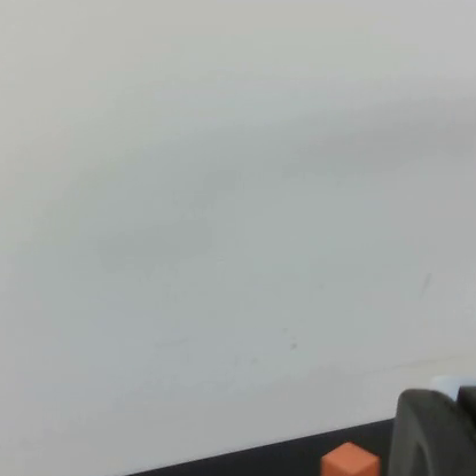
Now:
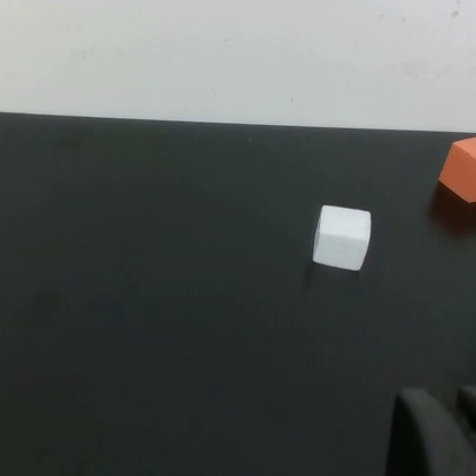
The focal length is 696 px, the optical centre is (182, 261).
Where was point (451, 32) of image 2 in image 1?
[295, 359]
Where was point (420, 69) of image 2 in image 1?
[280, 391]
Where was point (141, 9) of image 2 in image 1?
[35, 404]
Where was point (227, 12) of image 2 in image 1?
[109, 387]
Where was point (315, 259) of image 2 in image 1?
out of view
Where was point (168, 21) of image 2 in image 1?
[60, 406]
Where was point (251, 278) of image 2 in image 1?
out of view
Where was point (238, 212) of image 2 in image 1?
out of view
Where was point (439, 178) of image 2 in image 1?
out of view
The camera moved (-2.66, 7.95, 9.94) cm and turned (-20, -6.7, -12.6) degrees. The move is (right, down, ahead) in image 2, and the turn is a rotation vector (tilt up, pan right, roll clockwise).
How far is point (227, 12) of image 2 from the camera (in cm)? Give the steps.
In image 1: (109, 387)
Lens distortion: small
Corrected for the turn = (109, 387) rotated by (20, 6.7, 12.6) degrees = (192, 133)
Shift in y = 133 - 12 = 121 px
Pixels from centre = 133 - 261 = -128 px
Depth = (focal length * move down - pixels from centre * move ahead) / shift = (696 * 7.95 - (-128) * 9.94) / 121 = (5533.2 - (-1272.32)) / 121 = 6805.52 / 121 = 56.2 cm
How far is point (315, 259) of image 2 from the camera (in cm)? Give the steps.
In image 1: out of view, so can't triangulate
Depth by eye ~ 47.7 cm
